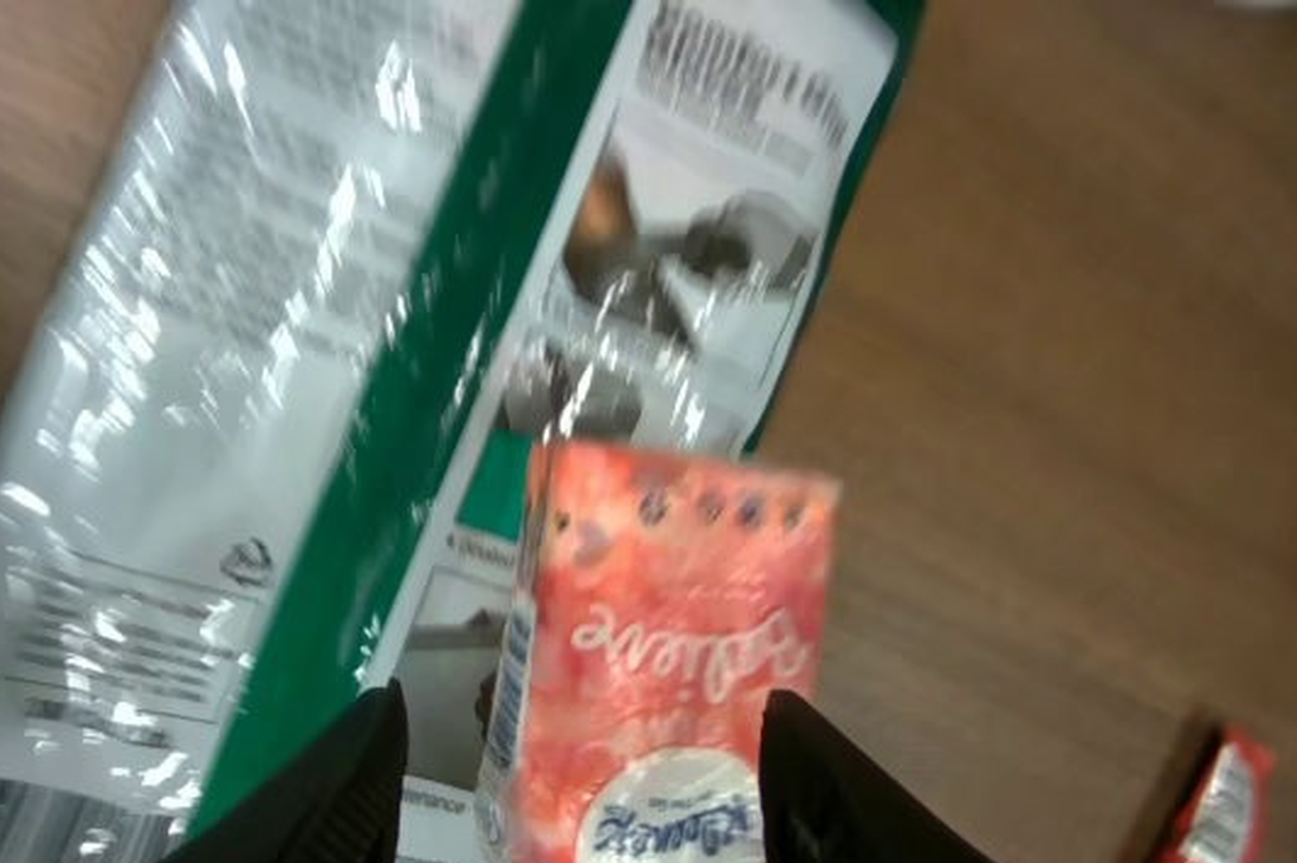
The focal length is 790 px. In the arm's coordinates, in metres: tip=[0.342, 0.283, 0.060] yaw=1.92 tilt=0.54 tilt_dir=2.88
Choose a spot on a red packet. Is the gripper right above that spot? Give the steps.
Red packet: pixel (669, 617)
Going straight down, the gripper lands at: (516, 657)
Error right in the image ≈ 0.025 m
Error up in the image ≈ 0.006 m
Image right, in the arm's axes = (cos(yaw), sin(yaw)) = (cos(1.92), sin(1.92)) = (-0.342, 0.940)
Image up, in the arm's axes = (-sin(yaw), cos(yaw)) = (-0.940, -0.342)
Move = error right × image right + error up × image up = 0.025 × (-0.342, 0.940) + 0.006 × (-0.940, -0.342) = (-0.014, 0.021) m
New position = tip + move = (0.342, 0.283) + (-0.014, 0.021) = (0.328, 0.304) m
Distance to move = √((-0.014)² + 0.021²) = 0.025 m
Lined up (within 0.02 m)? 0.025 ≥ 0.02, so no
